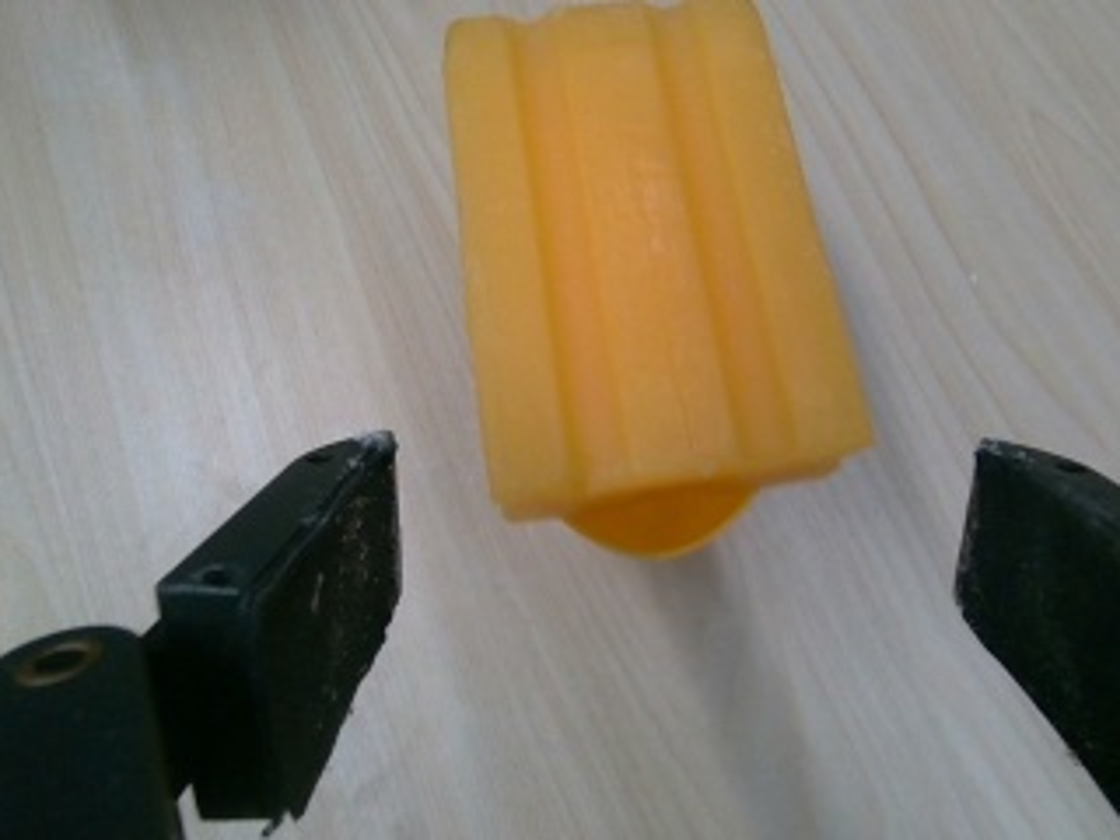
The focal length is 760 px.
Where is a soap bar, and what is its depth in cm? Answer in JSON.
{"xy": [670, 393], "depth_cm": 14.1}
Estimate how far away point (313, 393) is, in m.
0.230
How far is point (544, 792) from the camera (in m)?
0.200
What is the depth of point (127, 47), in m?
0.266
